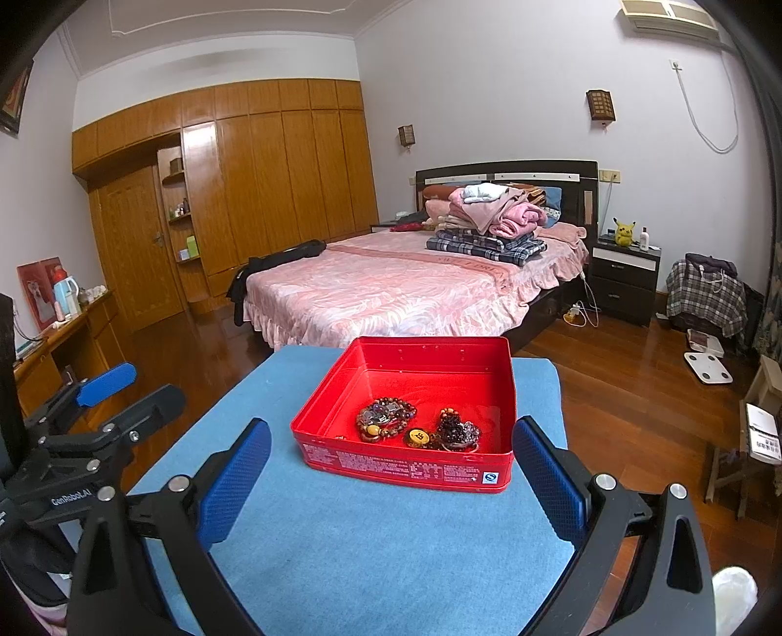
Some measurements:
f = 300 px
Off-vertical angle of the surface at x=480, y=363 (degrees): 1°
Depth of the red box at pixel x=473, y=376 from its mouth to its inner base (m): 0.064 meters
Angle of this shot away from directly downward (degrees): 67°
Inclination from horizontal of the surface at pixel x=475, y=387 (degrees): 4°
